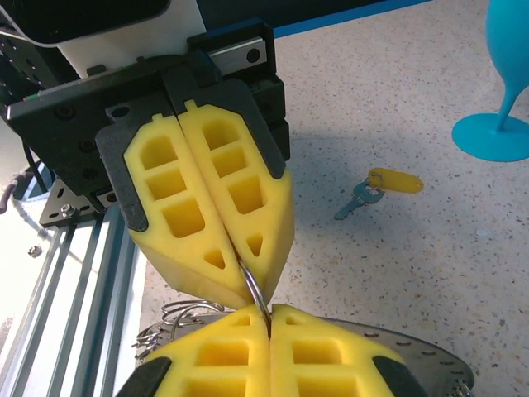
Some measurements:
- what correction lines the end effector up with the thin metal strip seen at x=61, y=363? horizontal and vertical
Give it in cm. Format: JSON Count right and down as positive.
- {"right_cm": -15.8, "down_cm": 14.7}
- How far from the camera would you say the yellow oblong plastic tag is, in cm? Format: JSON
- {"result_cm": 30.5}
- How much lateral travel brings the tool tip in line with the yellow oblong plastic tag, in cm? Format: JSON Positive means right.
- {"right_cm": 10.8}
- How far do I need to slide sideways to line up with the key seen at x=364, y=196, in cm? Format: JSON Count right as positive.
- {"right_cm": 8.9}
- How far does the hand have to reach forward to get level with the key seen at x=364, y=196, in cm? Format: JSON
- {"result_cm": 20.2}
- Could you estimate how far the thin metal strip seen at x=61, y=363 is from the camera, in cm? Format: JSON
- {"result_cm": 24.5}
